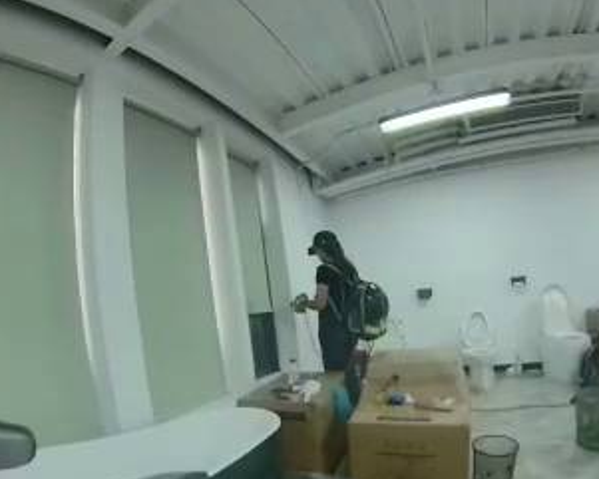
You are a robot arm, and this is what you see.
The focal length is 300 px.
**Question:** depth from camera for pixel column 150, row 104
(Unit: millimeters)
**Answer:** about 1983 millimeters

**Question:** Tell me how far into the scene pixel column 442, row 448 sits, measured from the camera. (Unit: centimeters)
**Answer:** about 107.6 centimeters

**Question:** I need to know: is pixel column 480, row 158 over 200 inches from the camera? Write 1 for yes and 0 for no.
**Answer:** 0

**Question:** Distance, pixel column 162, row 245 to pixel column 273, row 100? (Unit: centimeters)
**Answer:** about 178.2 centimeters

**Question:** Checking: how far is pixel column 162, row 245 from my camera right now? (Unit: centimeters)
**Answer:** about 182.4 centimeters

